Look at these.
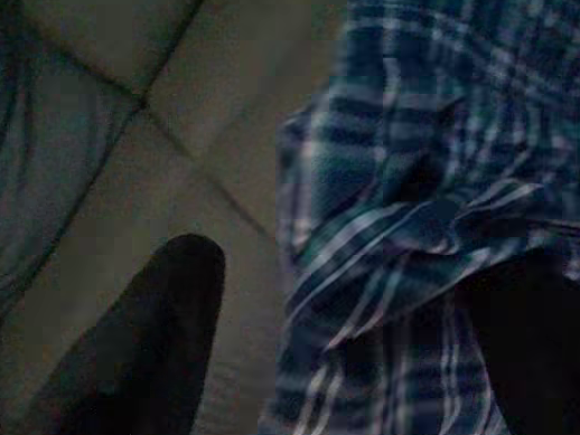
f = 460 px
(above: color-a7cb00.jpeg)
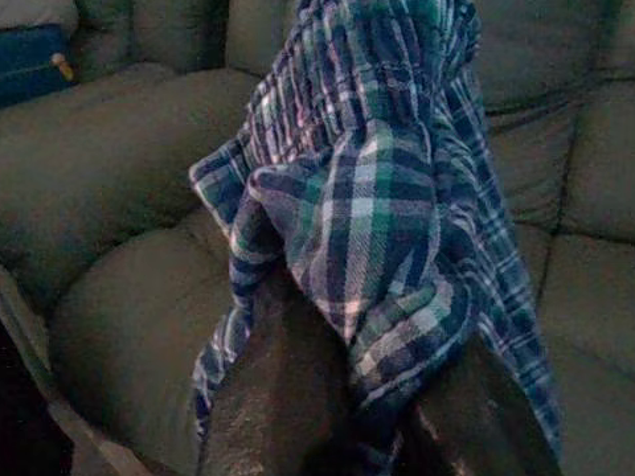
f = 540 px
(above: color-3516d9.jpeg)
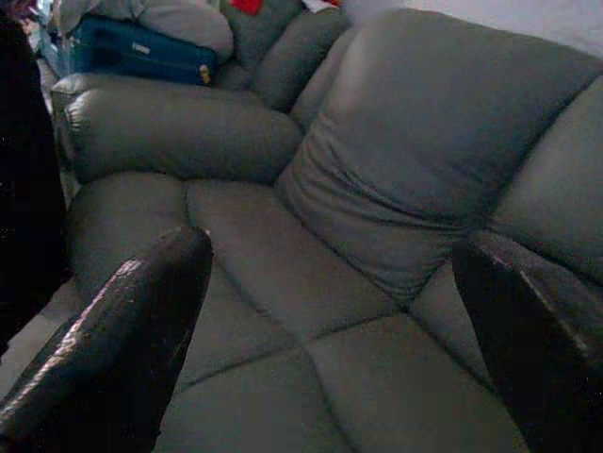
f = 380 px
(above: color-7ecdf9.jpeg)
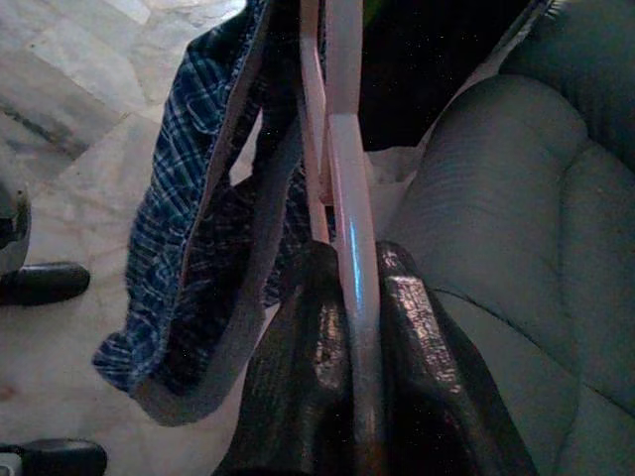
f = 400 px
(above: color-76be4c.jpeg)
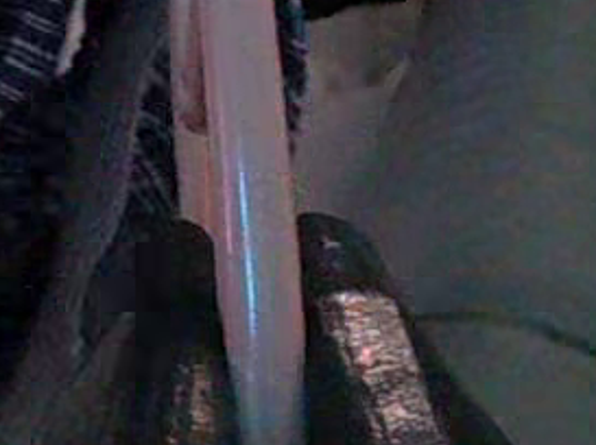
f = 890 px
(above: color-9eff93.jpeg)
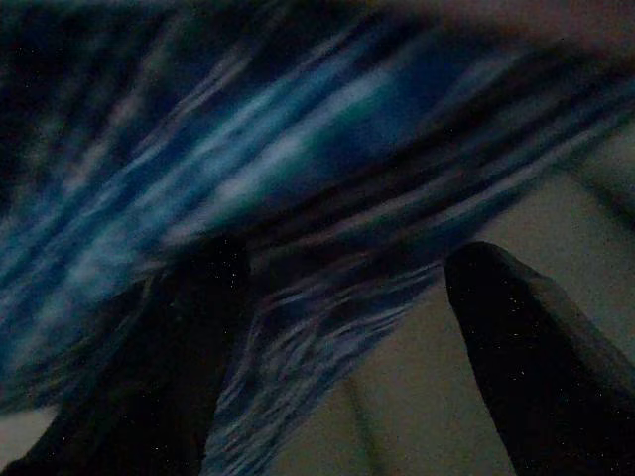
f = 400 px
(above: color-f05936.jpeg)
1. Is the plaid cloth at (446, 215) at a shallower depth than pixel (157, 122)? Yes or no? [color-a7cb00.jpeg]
Yes.
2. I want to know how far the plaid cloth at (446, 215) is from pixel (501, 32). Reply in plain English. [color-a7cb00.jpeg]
Looks like 5.6 cm.
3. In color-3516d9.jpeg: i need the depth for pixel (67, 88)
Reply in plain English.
The depth is 113.3 cm.
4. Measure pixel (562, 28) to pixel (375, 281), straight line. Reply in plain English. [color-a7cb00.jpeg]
My estimate is 9.2 cm.
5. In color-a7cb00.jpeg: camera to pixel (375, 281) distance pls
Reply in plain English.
About 7.7 cm from the camera.
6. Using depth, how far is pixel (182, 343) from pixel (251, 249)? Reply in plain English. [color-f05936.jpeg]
Straight line: 3.7 cm.
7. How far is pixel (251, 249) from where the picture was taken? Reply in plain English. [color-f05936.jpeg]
Somewhere near 9.6 cm.
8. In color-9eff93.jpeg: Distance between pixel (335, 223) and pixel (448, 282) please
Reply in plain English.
approx 44.2 cm
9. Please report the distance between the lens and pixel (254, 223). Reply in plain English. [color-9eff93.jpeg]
Looks like 7.3 cm.
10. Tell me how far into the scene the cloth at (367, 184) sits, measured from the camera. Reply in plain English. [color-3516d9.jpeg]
Close to 7.1 cm.
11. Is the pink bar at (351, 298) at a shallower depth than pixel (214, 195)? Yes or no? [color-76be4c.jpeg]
Yes.
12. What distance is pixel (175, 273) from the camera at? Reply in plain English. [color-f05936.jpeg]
Pixel (175, 273) sits about 7.5 cm away.
